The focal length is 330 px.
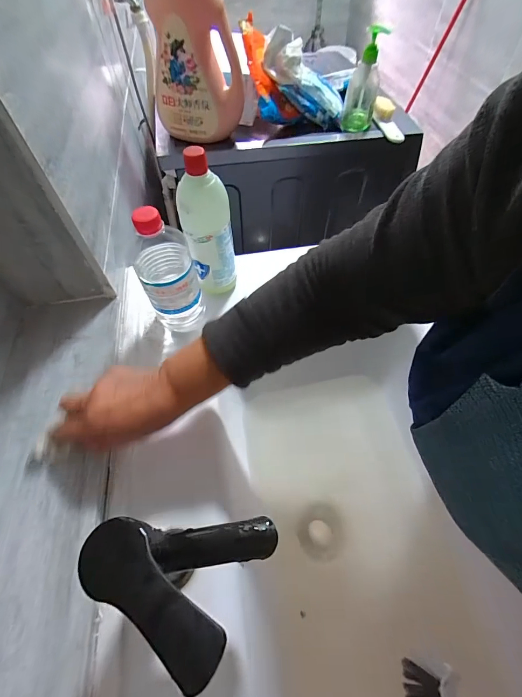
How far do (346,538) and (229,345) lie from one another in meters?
0.323

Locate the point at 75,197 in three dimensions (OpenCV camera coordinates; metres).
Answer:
(-0.214, -0.177, 0.369)

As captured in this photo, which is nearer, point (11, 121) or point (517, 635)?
point (11, 121)

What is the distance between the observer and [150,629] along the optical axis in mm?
185

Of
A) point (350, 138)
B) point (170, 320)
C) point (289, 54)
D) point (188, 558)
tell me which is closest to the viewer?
point (188, 558)

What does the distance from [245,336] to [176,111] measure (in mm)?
552

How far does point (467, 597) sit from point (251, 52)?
923mm

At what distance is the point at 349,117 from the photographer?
2.264 feet

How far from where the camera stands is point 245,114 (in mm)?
667

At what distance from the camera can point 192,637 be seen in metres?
0.185

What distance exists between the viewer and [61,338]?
465mm

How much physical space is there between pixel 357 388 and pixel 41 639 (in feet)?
1.456

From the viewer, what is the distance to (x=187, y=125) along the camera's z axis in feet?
2.025

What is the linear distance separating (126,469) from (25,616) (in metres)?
0.133

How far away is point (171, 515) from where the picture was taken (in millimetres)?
361

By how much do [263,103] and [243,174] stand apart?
0.454 ft

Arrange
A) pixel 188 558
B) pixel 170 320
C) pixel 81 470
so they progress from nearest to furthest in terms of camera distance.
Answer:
1. pixel 188 558
2. pixel 81 470
3. pixel 170 320

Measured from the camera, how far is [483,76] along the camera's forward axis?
1.244 m

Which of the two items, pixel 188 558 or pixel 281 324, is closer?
pixel 188 558

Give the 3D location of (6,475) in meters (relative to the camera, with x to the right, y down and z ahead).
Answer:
(-0.258, 0.126, 0.344)

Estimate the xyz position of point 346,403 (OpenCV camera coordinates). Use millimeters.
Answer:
(135, 83, 524)

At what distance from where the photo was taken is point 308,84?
24.73 inches
